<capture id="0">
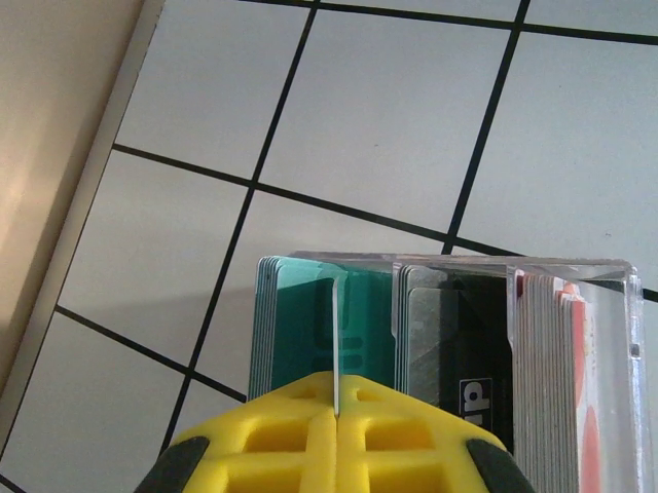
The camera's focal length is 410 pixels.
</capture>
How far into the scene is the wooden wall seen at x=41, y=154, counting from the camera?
approximately 23.9 centimetres

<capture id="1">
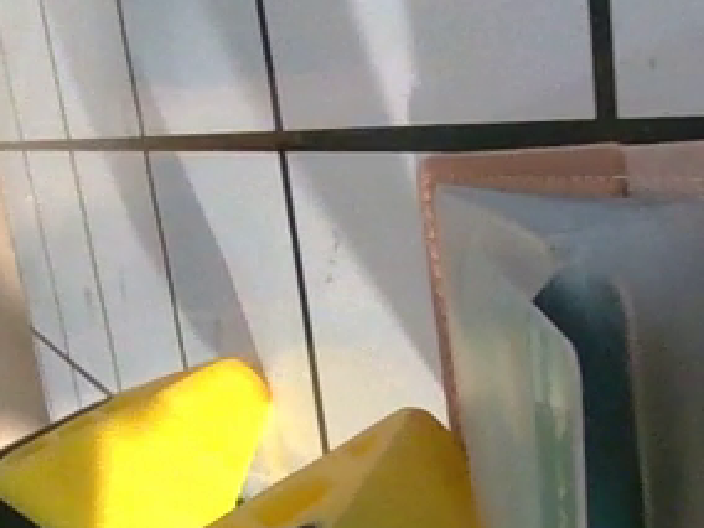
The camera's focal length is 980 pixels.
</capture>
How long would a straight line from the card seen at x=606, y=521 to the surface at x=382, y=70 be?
approximately 8.6 centimetres

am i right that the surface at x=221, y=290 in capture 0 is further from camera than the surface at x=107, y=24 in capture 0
nope

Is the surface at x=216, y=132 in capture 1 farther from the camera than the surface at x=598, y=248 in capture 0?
yep

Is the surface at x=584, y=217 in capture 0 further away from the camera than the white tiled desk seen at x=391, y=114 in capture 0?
nope

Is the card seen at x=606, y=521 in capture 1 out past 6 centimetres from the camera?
yep

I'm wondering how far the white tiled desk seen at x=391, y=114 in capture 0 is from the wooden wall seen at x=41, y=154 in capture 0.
approximately 20.6 centimetres

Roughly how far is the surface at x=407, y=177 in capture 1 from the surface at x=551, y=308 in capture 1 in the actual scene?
approximately 6.2 centimetres

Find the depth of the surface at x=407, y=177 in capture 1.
approximately 15.8 centimetres

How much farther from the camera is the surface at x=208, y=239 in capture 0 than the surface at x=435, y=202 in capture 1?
5.9 centimetres

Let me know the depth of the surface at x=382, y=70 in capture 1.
approximately 16.0 centimetres

